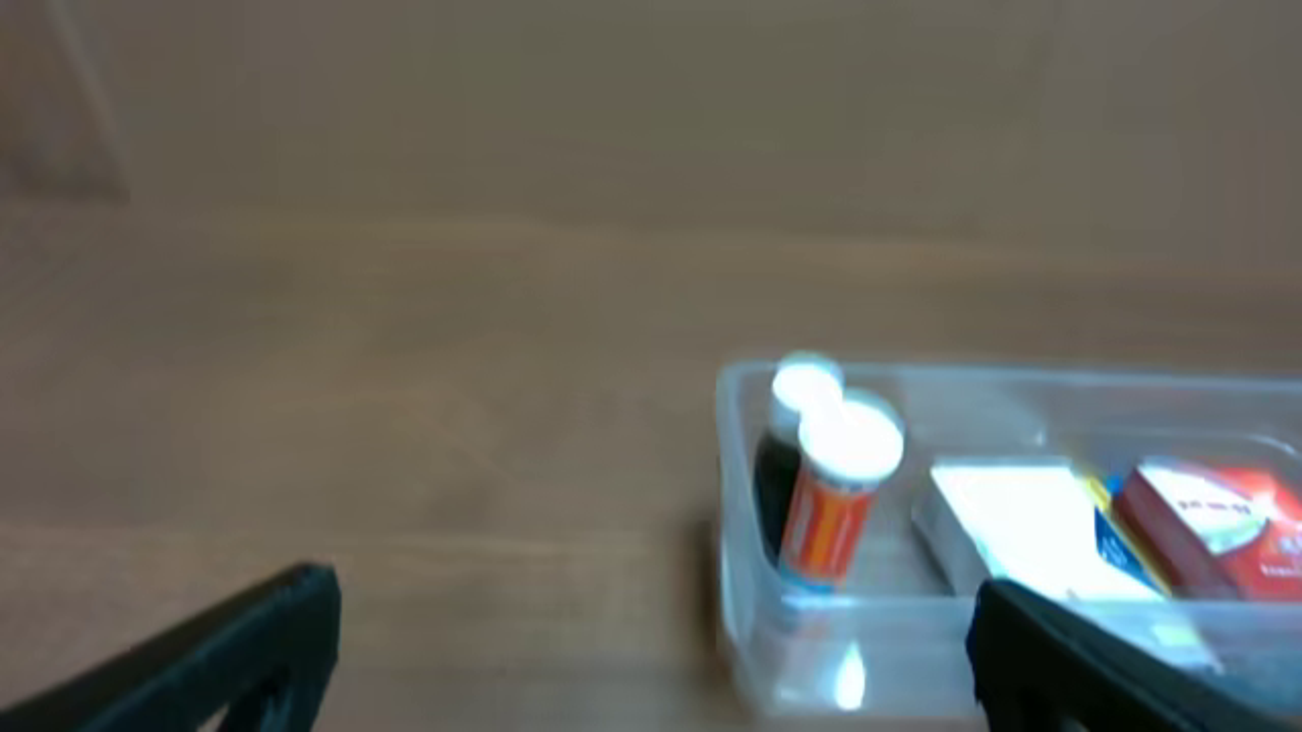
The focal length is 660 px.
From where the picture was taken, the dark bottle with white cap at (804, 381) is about 0.27 m away.
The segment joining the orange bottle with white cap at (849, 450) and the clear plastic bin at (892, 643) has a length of 0.08 m.
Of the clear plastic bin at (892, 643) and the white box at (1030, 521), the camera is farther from the white box.
